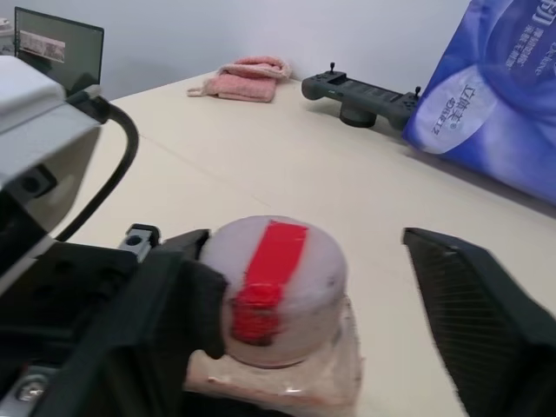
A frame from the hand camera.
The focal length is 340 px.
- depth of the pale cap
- 3.3 inches
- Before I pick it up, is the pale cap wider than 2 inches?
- no
